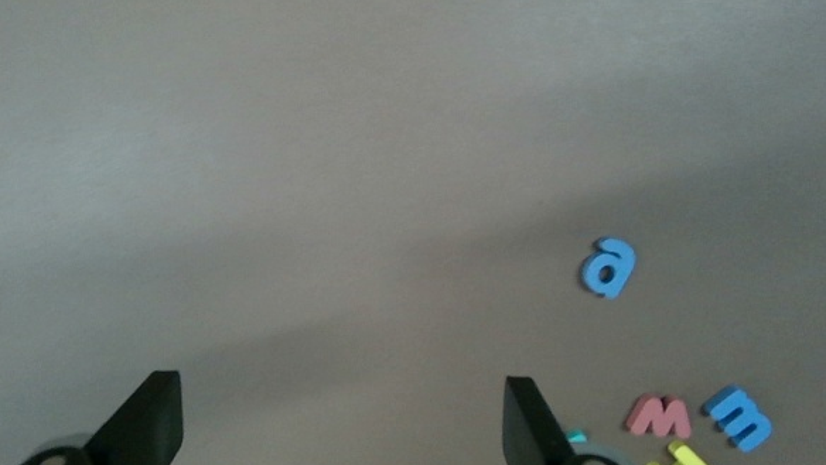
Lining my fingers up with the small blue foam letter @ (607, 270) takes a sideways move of 148 millimeters to the right.
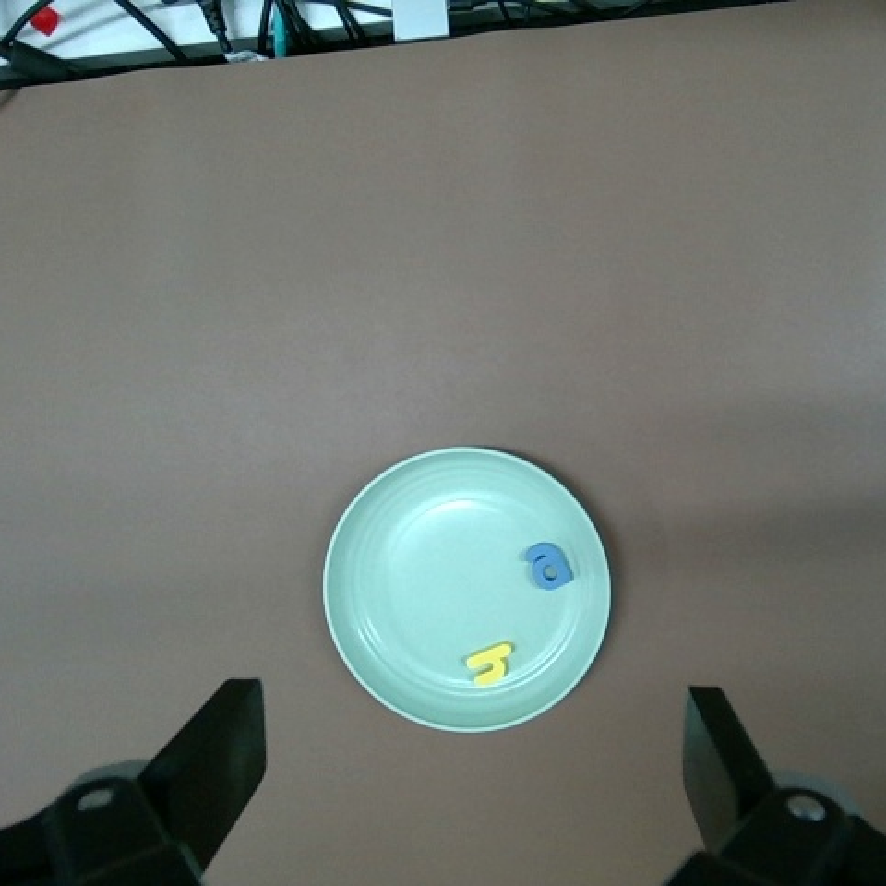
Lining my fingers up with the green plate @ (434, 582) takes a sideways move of 52 millimeters to the left.
